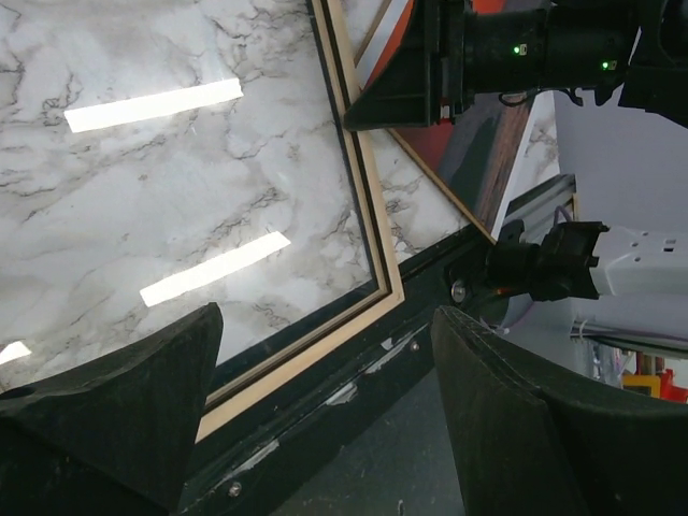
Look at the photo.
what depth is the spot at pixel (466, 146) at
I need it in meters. 0.514 m
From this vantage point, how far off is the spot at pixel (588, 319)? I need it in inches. 32.1 in
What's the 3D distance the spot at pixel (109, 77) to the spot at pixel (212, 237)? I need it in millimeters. 122 mm
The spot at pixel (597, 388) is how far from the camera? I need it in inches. 3.0 in
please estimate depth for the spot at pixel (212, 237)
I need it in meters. 0.318 m
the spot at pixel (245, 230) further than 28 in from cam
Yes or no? no
